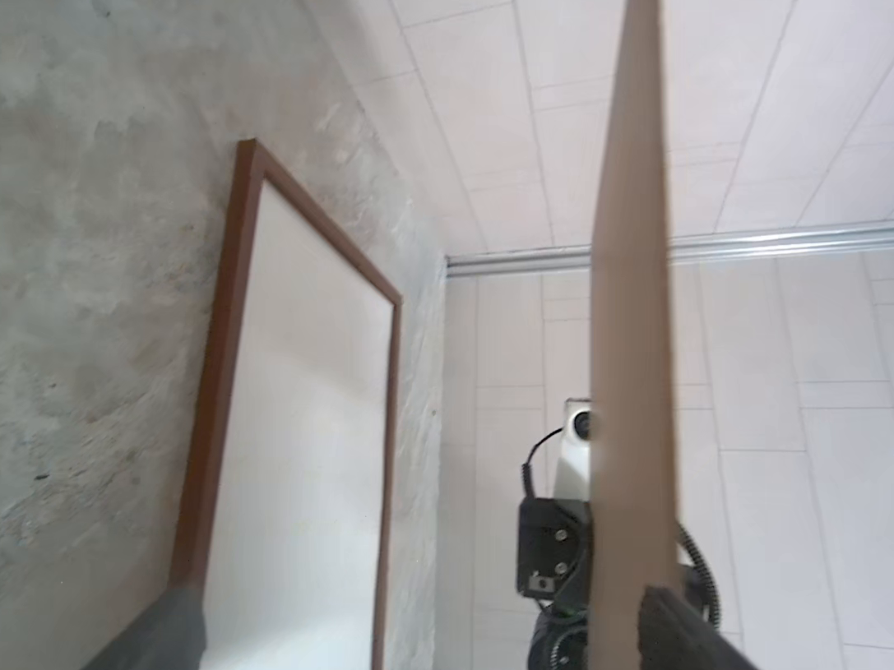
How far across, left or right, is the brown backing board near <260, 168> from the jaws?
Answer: 11.9 centimetres left
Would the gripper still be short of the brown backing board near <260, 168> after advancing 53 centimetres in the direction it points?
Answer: no
